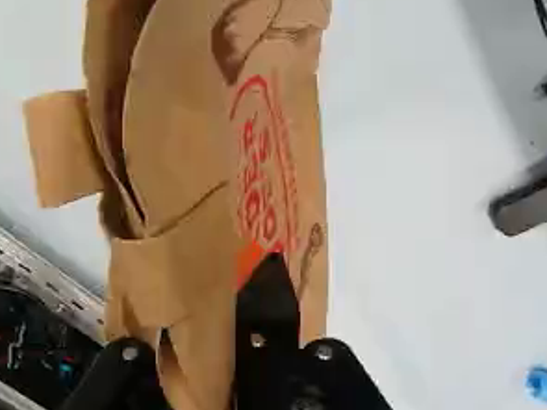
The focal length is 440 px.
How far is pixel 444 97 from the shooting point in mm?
765

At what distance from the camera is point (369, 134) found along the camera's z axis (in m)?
0.762

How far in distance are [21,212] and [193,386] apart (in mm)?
700

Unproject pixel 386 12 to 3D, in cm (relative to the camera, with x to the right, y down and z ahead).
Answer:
(17.7, -30.5, 70.1)

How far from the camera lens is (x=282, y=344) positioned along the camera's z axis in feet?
0.458

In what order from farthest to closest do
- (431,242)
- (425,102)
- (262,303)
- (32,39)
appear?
1. (431,242)
2. (425,102)
3. (32,39)
4. (262,303)

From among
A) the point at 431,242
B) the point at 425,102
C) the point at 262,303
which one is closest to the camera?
the point at 262,303

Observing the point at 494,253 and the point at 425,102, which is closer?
the point at 425,102

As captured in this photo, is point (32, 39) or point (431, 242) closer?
point (32, 39)

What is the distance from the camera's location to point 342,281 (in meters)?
0.841

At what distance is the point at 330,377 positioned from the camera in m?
0.125

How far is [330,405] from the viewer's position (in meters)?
0.121

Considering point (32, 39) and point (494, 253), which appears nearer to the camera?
point (32, 39)

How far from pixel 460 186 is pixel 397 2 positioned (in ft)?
1.110

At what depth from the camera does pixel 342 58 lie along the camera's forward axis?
711 millimetres

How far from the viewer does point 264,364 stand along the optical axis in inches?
4.99

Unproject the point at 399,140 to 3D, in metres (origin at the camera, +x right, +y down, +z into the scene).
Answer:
(0.211, -0.111, 0.775)

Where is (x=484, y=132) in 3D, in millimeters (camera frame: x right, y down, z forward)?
(362, -127, 801)

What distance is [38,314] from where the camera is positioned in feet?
2.118

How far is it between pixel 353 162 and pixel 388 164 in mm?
63

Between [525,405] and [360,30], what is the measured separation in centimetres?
85.7

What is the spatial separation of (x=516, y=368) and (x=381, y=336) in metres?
0.310

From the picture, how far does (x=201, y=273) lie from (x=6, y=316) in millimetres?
637
